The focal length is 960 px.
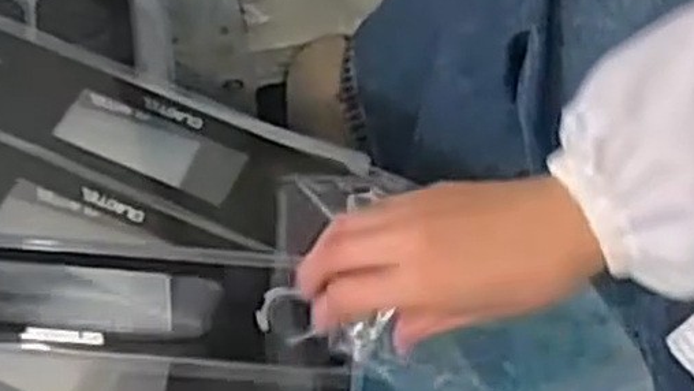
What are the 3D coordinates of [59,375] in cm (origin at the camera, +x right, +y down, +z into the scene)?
(-15.5, 9.7, 53.0)

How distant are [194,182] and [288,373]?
0.139 m

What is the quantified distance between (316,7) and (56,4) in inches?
8.33

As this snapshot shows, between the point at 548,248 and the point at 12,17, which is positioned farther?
the point at 12,17

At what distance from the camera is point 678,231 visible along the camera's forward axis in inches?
15.53

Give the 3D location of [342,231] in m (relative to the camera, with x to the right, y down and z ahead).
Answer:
(-0.002, 0.017, 0.455)

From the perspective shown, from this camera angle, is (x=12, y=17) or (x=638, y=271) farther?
(x=12, y=17)

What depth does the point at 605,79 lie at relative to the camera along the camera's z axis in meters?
0.413

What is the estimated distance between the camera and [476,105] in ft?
2.021

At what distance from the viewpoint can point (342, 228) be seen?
456mm

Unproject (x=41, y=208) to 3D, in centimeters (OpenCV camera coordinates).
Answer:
(-18.4, 0.8, 58.9)

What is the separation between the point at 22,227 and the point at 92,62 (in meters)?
0.118

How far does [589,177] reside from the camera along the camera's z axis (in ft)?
1.348

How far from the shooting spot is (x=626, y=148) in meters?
0.401

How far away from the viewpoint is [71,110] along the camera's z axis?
614 mm

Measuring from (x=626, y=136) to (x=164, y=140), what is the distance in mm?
311

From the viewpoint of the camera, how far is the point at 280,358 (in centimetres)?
53.6

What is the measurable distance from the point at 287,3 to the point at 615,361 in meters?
0.395

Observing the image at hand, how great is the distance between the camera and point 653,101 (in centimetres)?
39.6

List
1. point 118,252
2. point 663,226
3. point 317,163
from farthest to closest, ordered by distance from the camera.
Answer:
point 317,163, point 118,252, point 663,226

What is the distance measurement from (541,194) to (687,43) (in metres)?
0.093

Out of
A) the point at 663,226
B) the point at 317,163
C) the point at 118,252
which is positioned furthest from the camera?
the point at 317,163

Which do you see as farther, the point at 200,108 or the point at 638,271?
the point at 200,108
